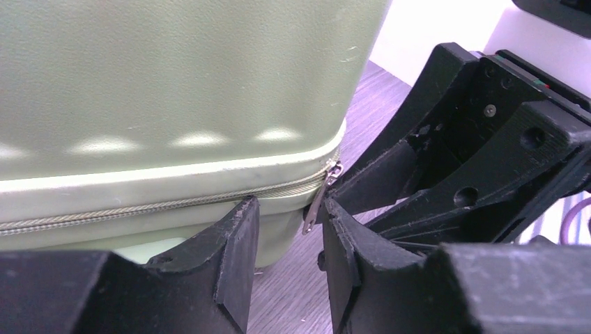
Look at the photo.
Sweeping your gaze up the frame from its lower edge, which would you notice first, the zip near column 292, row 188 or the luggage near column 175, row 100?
The zip.
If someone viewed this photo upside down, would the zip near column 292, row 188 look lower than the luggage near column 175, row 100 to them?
No.
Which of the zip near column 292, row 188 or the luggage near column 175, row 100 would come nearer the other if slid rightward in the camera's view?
The luggage.
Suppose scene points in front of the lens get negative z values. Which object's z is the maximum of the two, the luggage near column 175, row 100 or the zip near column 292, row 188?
The luggage.
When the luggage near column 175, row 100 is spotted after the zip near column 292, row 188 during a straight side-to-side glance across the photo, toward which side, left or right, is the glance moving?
Left.
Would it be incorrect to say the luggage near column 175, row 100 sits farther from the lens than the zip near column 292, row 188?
Yes.
